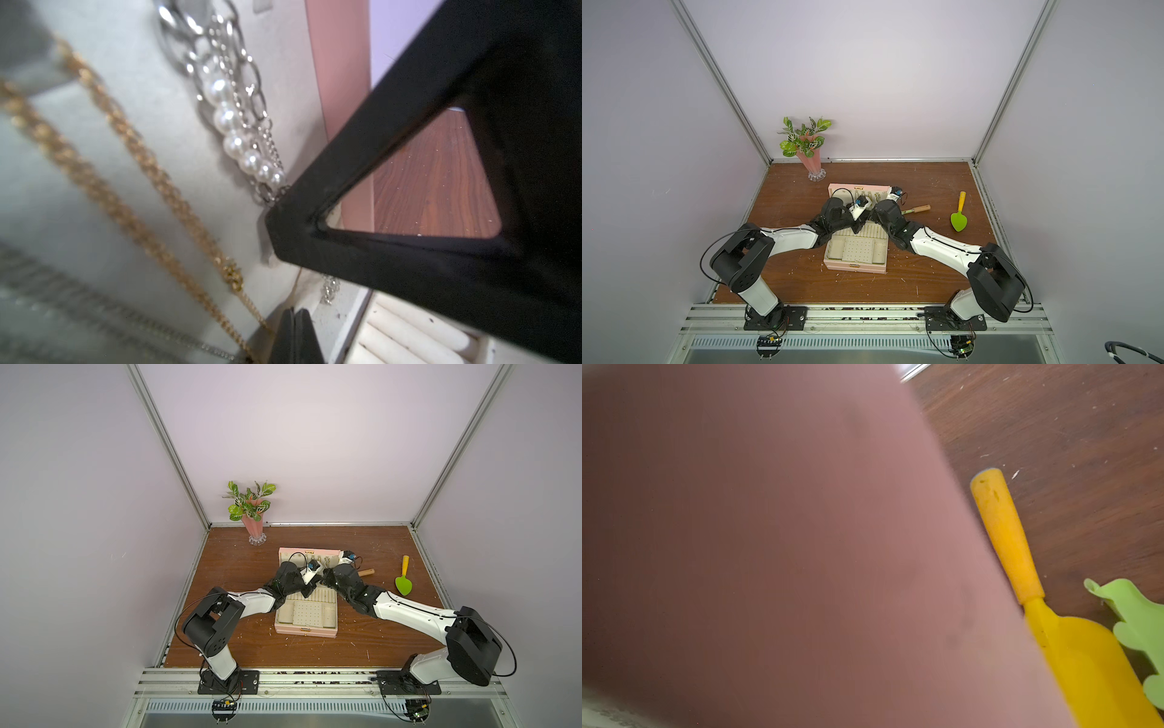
> From where the camera is, is point (1134, 567) the more distant one compared to point (1114, 676)?
yes
> What's the distance from my viewpoint to point (1126, 593)?
20.2 centimetres.
> Along the viewing direction, how far away is point (967, 420)?
Around 35.3 centimetres.
> Which has the larger depth value, point (992, 407) or point (1043, 610)?
Looks like point (992, 407).
> How far is point (1155, 503) to point (1043, 610)?
Just about 9.7 centimetres.
> Please report the distance between the lens and point (1155, 503).
Its depth is about 22.7 centimetres.
> What distance separates point (1114, 676) from point (992, 407)?
It's about 25.1 centimetres.
